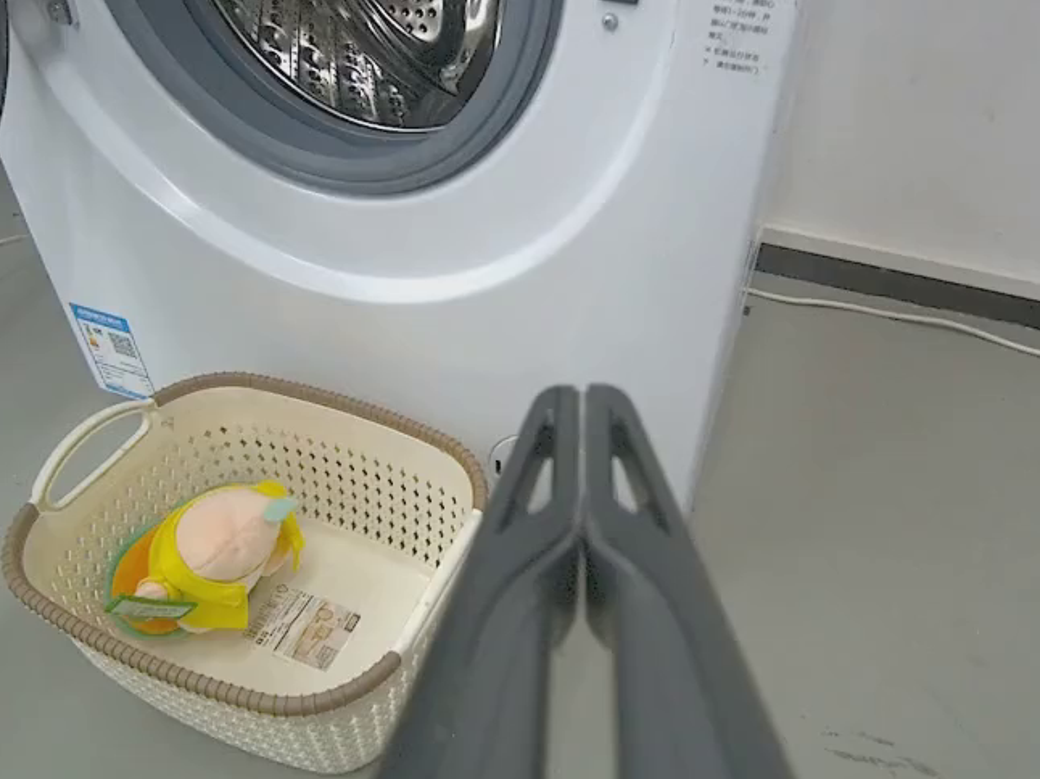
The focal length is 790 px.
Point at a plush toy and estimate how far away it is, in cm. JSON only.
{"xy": [226, 536], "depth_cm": 55.2}
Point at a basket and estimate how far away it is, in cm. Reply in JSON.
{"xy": [240, 428], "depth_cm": 67.6}
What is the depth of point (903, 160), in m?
0.942
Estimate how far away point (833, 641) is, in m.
0.666
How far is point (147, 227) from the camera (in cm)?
63.7
